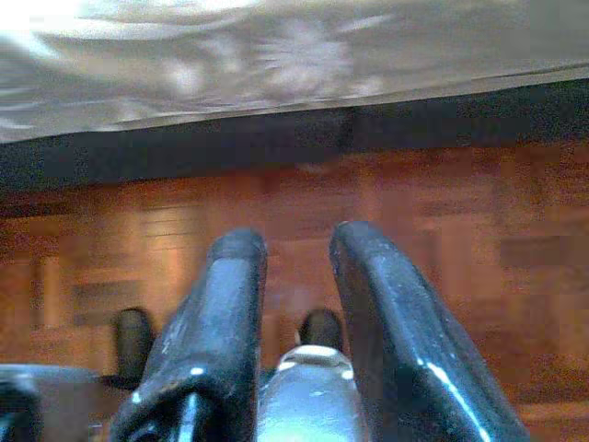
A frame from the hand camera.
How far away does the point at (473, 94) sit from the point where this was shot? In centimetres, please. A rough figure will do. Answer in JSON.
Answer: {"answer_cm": 48}
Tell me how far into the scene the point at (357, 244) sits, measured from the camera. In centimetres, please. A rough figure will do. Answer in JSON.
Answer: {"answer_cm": 8}
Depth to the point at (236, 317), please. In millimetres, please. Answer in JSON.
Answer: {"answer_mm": 60}
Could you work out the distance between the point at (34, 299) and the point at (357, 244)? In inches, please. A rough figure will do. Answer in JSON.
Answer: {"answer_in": 31}
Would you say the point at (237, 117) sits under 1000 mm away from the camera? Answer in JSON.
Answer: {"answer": true}
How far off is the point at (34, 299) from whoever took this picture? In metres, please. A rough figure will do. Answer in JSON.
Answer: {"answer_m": 0.68}
